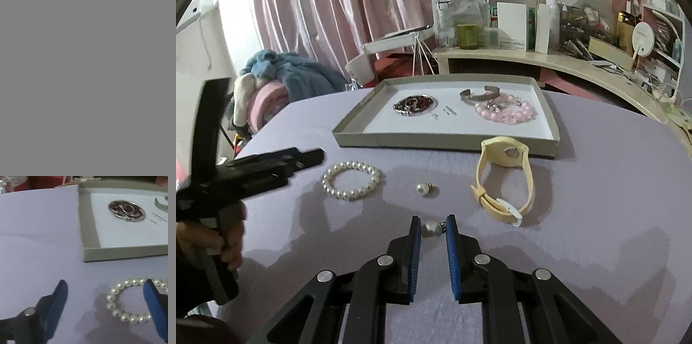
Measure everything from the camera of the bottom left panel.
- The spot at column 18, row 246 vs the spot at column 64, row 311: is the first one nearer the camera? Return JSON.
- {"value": false}
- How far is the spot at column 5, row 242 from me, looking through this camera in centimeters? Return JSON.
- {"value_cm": 20.9}
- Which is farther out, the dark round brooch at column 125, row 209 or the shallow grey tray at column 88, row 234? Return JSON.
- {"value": "dark round brooch"}
